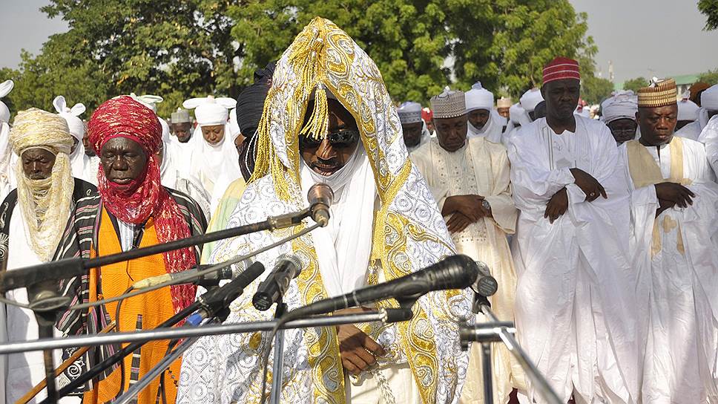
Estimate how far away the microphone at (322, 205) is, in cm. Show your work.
Edge pixels: (327, 184), (319, 225)
True size across the line of sight ≈ 12.0 cm
Size in the image = sqrt((327 - 319)^2 + (225 - 184)^2) = 42 px
Focal length ≈ 760 px
Depth = focal length * true size / size in the image = 760 * 12.0 / 42 = 217.1 cm
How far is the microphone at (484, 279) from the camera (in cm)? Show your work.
Edge pixels: (483, 262), (483, 296)
True size across the line of sight ≈ 9.0 cm
Size in the image = 296 - 262 = 34 px
Depth = focal length * true size / size in the image = 760 * 9.0 / 34 = 201.2 cm
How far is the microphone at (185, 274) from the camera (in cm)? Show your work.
Edge pixels: (131, 288), (248, 265)
True size across the line of sight ≈ 33.3 cm
Size in the image = sqrt((248 - 131)^2 + (288 - 265)^2) = 119 px
Depth = focal length * true size / size in the image = 760 * 33.3 / 119 = 212.7 cm
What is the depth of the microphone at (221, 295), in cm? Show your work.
Edge pixels: (186, 324), (263, 265)
True size across the line of sight ≈ 25.8 cm
Size in the image = sqrt((263 - 186)^2 + (324 - 265)^2) = 97 px
Depth = focal length * true size / size in the image = 760 * 25.8 / 97 = 202.1 cm
